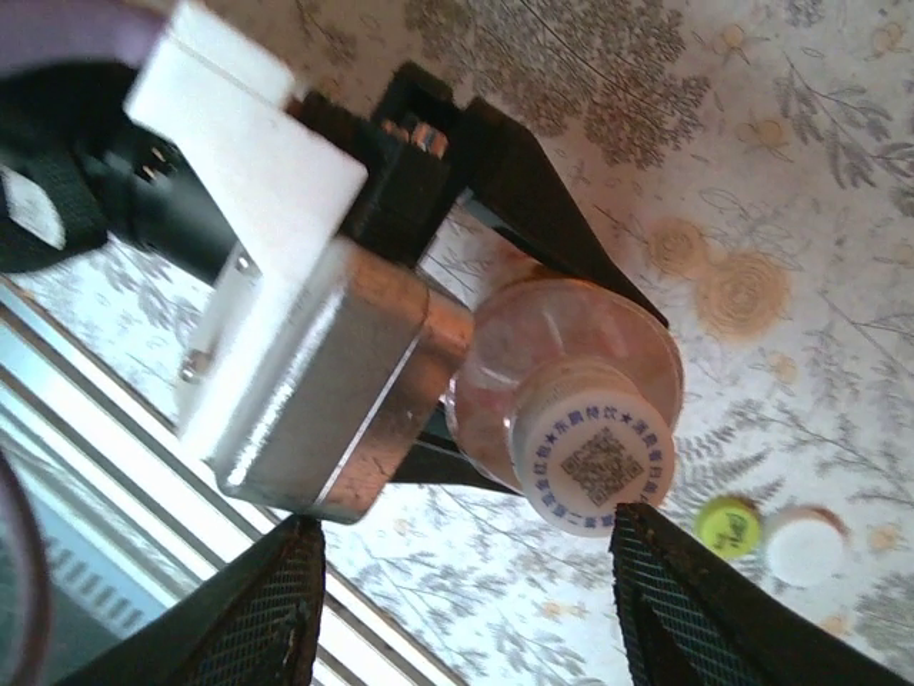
Should the photographer's focus distance for the yellow-green cap near (729, 525) be set nearer or farther compared with that for the white cap near (591, 446)? -> Farther.
Is it accurate to tell a viewer of this photo that the yellow-green cap near (729, 525) sits on the left side of the white cap near (591, 446)? -> No.
Are both of these false from the camera's view: 'the yellow-green cap near (729, 525) is right of the gripper' and 'the gripper is left of the yellow-green cap near (729, 525)'? -> No.
